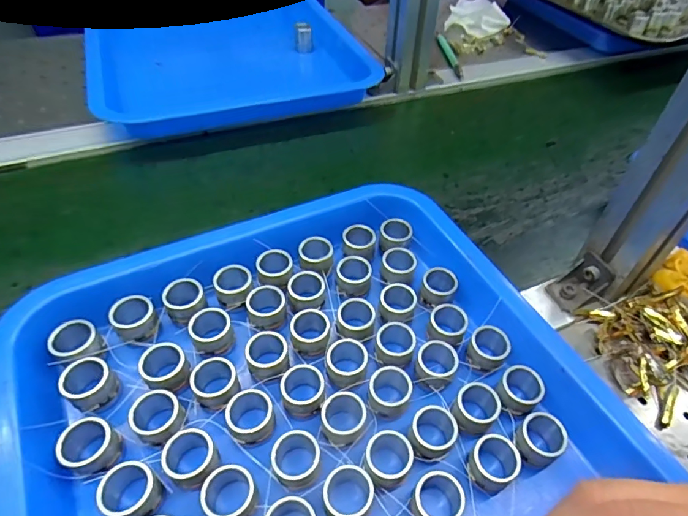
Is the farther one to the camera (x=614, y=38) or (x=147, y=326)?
(x=614, y=38)

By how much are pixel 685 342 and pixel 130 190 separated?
454mm

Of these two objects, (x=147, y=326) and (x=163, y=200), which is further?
(x=163, y=200)

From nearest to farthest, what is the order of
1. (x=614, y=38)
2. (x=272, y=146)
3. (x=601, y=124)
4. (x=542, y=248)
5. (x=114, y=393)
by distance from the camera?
(x=114, y=393)
(x=542, y=248)
(x=272, y=146)
(x=601, y=124)
(x=614, y=38)

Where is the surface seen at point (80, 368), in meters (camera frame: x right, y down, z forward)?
(-0.148, 0.063, 0.266)

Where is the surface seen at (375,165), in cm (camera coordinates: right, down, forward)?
(3.3, -9.2, 44.9)

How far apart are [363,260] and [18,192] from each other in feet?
1.00

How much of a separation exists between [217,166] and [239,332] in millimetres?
198

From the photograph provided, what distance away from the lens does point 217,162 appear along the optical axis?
438mm

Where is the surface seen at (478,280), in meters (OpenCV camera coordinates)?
(0.095, 0.016, 0.309)

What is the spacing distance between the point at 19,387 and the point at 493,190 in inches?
15.18

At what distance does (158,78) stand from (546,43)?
0.60 metres

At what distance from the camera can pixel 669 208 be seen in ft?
0.88

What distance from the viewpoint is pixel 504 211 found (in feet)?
1.34

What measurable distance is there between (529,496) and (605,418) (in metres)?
0.06

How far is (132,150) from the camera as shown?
0.46m

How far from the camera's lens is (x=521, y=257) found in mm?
369

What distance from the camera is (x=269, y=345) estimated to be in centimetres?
29.4

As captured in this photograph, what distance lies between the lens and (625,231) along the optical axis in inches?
11.67

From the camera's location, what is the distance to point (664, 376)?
28.4cm

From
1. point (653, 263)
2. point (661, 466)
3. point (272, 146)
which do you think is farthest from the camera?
point (272, 146)

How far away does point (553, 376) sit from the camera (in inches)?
10.45

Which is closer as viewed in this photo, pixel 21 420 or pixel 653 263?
pixel 21 420
